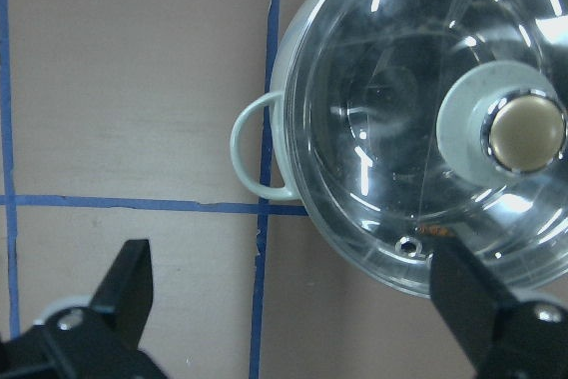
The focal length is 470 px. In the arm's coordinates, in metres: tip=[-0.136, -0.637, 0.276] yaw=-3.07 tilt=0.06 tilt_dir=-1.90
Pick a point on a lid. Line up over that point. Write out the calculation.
Lid: pixel (426, 96)
Spot straight below the gripper: (268, 135)
Gap right in the image ~ 0.125 m
Gap up in the image ~ 0.037 m
Image right, in the arm's axes = (cos(yaw), sin(yaw)) = (cos(-3.07), sin(-3.07)) = (-0.997, -0.072)
Image up, in the arm's axes = (-sin(yaw), cos(yaw)) = (0.072, -0.997)
Move = gap right * image right + gap up * image up = 0.125 * (-0.997, -0.072) + 0.037 * (0.072, -0.997) = (-0.122, -0.046) m
Target = tip + move = (-0.136, -0.637) + (-0.122, -0.046) = (-0.258, -0.683) m
Distance to move = sqrt((-0.122)**2 + (-0.046)**2) = 0.130 m
Lined up to begin with (within 0.02 m)? 0.130 >= 0.02, so no
